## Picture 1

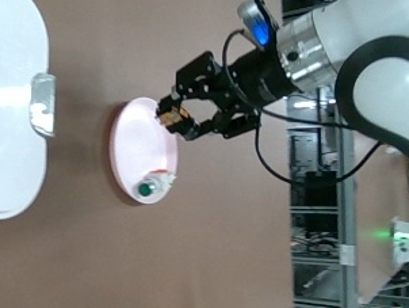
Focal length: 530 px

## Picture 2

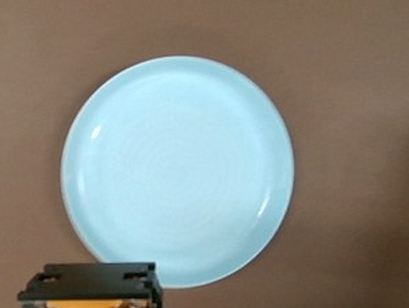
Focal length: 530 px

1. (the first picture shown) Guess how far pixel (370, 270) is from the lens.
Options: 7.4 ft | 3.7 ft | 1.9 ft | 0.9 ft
7.4 ft
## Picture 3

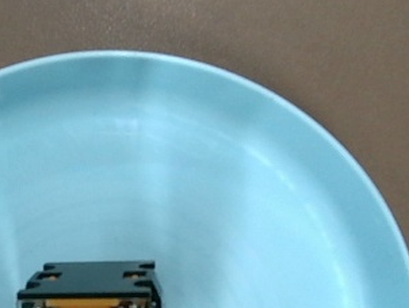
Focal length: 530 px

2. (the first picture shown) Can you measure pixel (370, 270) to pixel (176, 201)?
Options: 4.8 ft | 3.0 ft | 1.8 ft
4.8 ft
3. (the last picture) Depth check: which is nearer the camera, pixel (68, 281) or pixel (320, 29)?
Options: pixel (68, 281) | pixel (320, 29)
pixel (68, 281)
